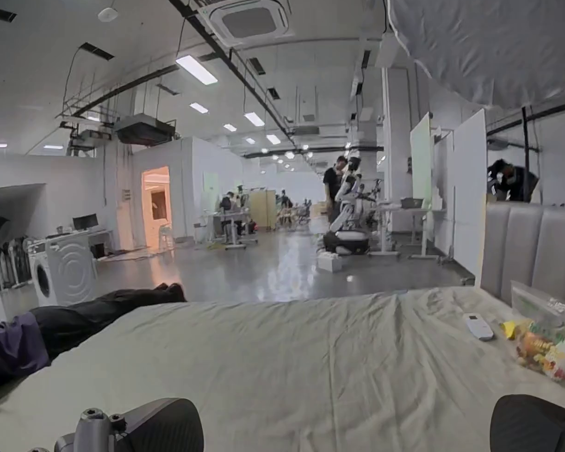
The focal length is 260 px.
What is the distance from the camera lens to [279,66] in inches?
257.20

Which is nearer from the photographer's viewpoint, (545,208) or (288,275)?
(545,208)

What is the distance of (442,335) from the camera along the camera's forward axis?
1.785ft

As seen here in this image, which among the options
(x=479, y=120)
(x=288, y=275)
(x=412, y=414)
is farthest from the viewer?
(x=288, y=275)

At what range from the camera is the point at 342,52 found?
225.76 inches

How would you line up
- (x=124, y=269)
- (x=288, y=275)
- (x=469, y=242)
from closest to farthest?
1. (x=469, y=242)
2. (x=288, y=275)
3. (x=124, y=269)

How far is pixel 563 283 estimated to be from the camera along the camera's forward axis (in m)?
0.37

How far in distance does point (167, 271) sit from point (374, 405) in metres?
4.51

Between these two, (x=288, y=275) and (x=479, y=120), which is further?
(x=288, y=275)

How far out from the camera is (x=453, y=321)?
1.973 ft

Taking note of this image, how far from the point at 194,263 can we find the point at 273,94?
5.71 meters

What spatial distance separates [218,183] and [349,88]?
15.391 ft

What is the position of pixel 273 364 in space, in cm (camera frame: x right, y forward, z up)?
(-3.2, 54.7, -31.2)

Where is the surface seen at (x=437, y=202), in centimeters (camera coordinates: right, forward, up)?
(209.8, 318.4, 39.1)

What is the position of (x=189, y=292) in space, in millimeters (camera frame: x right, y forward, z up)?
(-1147, 3011, -738)

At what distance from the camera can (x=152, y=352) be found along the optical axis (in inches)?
25.48

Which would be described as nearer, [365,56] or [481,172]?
[481,172]

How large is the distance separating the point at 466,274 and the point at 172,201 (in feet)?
23.37

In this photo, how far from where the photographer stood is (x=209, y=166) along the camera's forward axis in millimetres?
7683

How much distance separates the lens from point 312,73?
6.69 m

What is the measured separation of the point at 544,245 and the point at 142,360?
114.9cm

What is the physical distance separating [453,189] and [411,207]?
26.93 inches

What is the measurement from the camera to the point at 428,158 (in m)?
3.40
